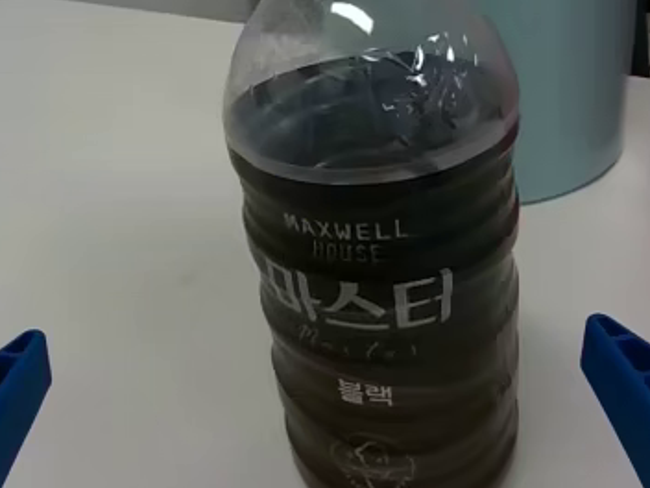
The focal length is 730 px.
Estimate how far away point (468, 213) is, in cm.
15.3
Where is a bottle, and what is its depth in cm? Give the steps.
Location: (377, 252)
Edges: (233, 169), (514, 169)
Apparent size = 514 - 233 = 281 px
Real size ≈ 6.3 cm
Distance = focal length × real size / apparent size = 730 × 6.3 / 281 = 16.4 cm
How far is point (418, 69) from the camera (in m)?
0.14
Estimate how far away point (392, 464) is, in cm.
18.2
